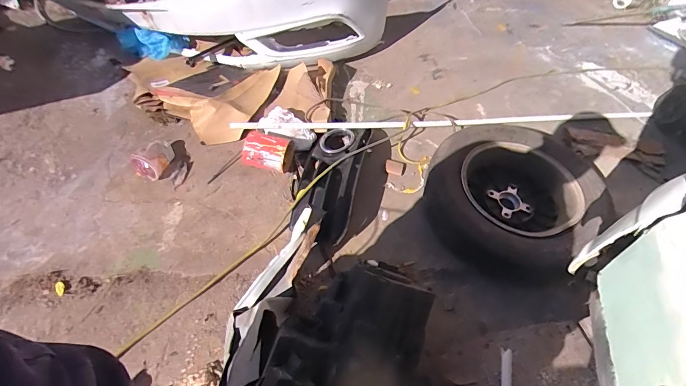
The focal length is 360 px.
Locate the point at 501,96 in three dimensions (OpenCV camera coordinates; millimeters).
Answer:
(664, -404, 1489)

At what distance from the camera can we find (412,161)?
1.22 meters

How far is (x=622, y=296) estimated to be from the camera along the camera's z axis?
1.551ft

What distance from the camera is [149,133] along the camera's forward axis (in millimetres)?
1248

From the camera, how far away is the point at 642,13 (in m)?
2.05

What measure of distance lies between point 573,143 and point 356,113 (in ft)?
2.66

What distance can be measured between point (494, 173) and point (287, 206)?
66.8cm

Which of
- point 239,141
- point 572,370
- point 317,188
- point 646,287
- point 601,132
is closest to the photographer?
point 646,287

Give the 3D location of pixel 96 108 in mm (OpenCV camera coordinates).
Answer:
(-919, -315, 1323)

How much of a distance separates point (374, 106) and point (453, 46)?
63.3 cm

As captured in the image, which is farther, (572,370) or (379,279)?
(572,370)

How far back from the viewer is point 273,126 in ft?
3.92

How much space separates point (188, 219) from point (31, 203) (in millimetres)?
452

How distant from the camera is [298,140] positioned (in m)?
1.19

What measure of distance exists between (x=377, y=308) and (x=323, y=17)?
3.696ft

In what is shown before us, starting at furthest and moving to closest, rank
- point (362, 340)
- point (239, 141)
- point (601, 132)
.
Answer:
point (601, 132) → point (239, 141) → point (362, 340)

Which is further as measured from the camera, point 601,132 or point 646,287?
point 601,132

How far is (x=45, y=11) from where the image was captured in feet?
5.64

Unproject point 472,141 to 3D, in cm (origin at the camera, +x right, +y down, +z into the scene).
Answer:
(39.5, -15.8, 108.9)

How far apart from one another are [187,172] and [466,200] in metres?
0.86

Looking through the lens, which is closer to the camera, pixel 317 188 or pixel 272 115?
pixel 317 188

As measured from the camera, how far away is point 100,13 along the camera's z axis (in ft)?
5.00

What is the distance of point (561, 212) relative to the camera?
1.07 meters
